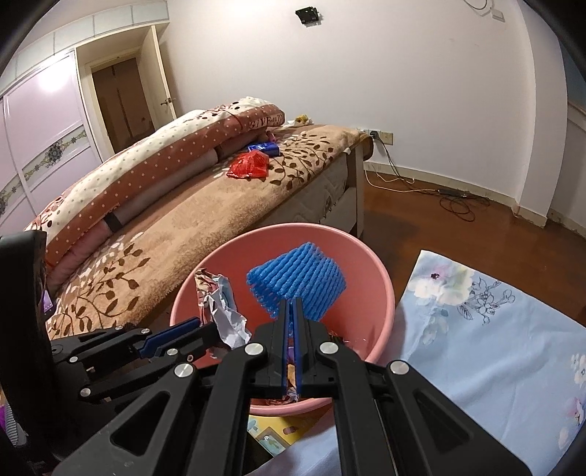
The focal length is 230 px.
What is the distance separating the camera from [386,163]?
1.45 metres

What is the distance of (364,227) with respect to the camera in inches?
43.99

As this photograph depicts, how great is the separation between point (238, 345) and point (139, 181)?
1.510 feet

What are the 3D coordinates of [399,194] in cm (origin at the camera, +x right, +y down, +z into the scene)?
(68.3, -34.6, 129.0)

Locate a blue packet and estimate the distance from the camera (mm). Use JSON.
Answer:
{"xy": [266, 148], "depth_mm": 544}

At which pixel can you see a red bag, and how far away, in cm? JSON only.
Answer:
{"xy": [251, 165], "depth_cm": 48.1}

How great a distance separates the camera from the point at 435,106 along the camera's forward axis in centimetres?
99.3

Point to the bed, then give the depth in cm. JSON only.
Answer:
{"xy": [205, 205], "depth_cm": 42.1}

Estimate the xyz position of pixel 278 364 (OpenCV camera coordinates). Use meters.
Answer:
(-0.005, 0.041, 0.073)

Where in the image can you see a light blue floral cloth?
(487,330)

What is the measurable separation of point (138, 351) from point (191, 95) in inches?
113.52

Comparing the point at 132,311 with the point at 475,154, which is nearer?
the point at 132,311

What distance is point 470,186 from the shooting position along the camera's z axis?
1131mm

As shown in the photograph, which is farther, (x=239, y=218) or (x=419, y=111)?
(x=419, y=111)

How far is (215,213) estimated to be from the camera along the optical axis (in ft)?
1.30

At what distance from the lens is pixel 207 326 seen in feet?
0.49

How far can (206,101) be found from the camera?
6.529ft

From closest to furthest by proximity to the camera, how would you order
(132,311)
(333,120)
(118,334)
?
(118,334) → (132,311) → (333,120)

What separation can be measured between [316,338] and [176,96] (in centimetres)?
323.2

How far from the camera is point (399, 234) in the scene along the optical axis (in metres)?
1.03

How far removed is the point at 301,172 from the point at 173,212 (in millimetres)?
308
